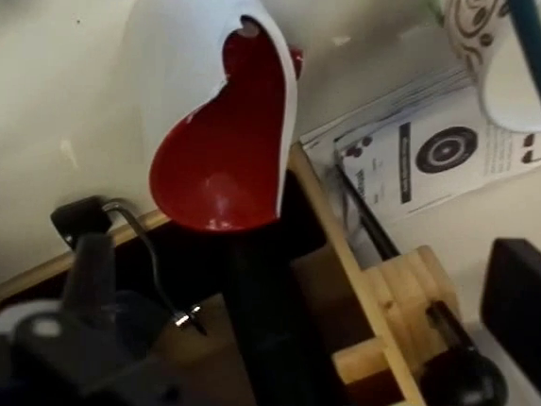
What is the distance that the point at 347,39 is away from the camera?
41.2 cm

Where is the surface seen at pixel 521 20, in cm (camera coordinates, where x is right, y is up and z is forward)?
(8.4, 6.2, 24.9)

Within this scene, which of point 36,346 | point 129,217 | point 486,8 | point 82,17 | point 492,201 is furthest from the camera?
point 492,201

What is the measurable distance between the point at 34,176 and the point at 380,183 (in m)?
0.24

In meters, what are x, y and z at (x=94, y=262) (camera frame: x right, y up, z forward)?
(-0.035, -0.012, 0.137)

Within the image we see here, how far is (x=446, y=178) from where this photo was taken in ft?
1.74

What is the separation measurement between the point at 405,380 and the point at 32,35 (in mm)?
256

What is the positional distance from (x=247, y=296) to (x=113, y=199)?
0.11 metres

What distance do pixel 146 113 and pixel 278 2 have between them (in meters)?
0.11

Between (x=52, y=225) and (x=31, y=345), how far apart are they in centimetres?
37.0

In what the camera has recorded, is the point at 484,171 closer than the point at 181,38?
No

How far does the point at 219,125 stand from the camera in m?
0.35

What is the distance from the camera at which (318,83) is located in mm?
432

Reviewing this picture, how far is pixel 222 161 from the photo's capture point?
342mm

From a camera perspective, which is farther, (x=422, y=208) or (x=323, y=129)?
(x=422, y=208)

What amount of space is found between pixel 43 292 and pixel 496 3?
34.8 cm

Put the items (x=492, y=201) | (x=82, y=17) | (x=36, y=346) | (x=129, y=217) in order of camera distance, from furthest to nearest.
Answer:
1. (x=492, y=201)
2. (x=129, y=217)
3. (x=82, y=17)
4. (x=36, y=346)

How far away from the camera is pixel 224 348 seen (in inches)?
21.02

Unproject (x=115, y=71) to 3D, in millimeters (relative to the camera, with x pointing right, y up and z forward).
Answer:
(-86, 74, 377)

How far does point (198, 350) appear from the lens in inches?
21.05

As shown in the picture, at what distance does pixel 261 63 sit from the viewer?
36.4cm

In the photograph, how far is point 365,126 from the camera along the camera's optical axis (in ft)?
1.52

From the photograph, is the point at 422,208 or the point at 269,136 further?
the point at 422,208
